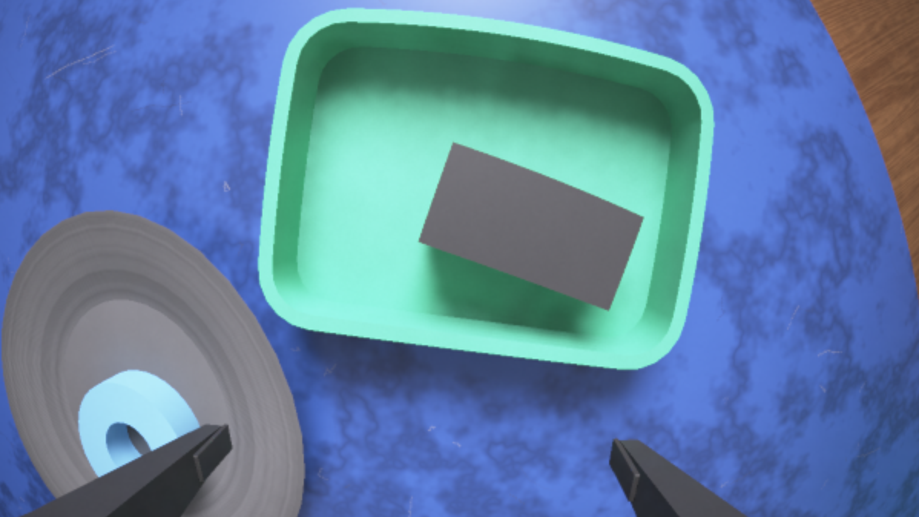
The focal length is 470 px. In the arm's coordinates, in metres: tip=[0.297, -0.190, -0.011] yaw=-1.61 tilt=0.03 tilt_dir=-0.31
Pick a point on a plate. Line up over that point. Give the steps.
Plate: pixel (177, 335)
Where the gripper would land: (430, 363)
Offset right in the image ~ -0.117 m
Offset up in the image ~ 0.010 m
Image right, in the arm's axes = (cos(yaw), sin(yaw)) = (cos(-1.61), sin(-1.61)) = (-0.039, -0.999)
Image up, in the arm's axes = (-sin(yaw), cos(yaw)) = (0.999, -0.039)
Move = offset right * image right + offset up * image up = -0.117 * (-0.039, -0.999) + 0.010 * (0.999, -0.039) = (0.015, 0.116) m
Goal = tip + move = (0.297, -0.190) + (0.015, 0.116) = (0.312, -0.074) m
Length of the move = sqrt(0.015**2 + 0.116**2) = 0.117 m
Lined up already (within 0.02 m)? 0.117 >= 0.02, so no
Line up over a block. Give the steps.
Block: pixel (530, 226)
Where the gripper would land: (430, 363)
Offset right in the image ~ 0.033 m
Offset up in the image ~ 0.058 m
Image right, in the arm's axes = (cos(yaw), sin(yaw)) = (cos(-1.61), sin(-1.61)) = (-0.039, -0.999)
Image up, in the arm's axes = (-sin(yaw), cos(yaw)) = (0.999, -0.039)
Move = offset right * image right + offset up * image up = 0.033 * (-0.039, -0.999) + 0.058 * (0.999, -0.039) = (0.057, -0.035) m
Goal = tip + move = (0.297, -0.190) + (0.057, -0.035) = (0.354, -0.225) m
Length of the move = sqrt(0.057**2 + (-0.035)**2) = 0.067 m
Lined up already (within 0.02 m)? 0.067 >= 0.02, so no
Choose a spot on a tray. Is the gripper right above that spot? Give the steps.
Tray: pixel (511, 103)
Where the gripper would land: (430, 363)
Offset right in the image ~ 0.030 m
Offset up in the image ~ 0.106 m
Image right, in the arm's axes = (cos(yaw), sin(yaw)) = (cos(-1.61), sin(-1.61)) = (-0.039, -0.999)
Image up, in the arm's axes = (-sin(yaw), cos(yaw)) = (0.999, -0.039)
Move = offset right * image right + offset up * image up = 0.030 * (-0.039, -0.999) + 0.106 * (0.999, -0.039) = (0.105, -0.034) m
Goal = tip + move = (0.297, -0.190) + (0.105, -0.034) = (0.402, -0.224) m
Length of the move = sqrt(0.105**2 + (-0.034)**2) = 0.110 m
Lined up (within 0.02 m)? 0.110 >= 0.02, so no
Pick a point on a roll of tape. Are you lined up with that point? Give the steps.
Roll of tape: pixel (132, 407)
Where the gripper would land: (430, 363)
Offset right in the image ~ -0.137 m
Offset up in the image ~ -0.019 m
Image right, in the arm's axes = (cos(yaw), sin(yaw)) = (cos(-1.61), sin(-1.61)) = (-0.039, -0.999)
Image up, in the arm's axes = (-sin(yaw), cos(yaw)) = (0.999, -0.039)
Move = offset right * image right + offset up * image up = -0.137 * (-0.039, -0.999) + (-0.019) * (0.999, -0.039) = (-0.014, 0.138) m
Goal = tip + move = (0.297, -0.190) + (-0.014, 0.138) = (0.283, -0.052) m
Length of the move = sqrt((-0.014)**2 + 0.138**2) = 0.139 m
Lined up (within 0.02 m)? 0.139 >= 0.02, so no
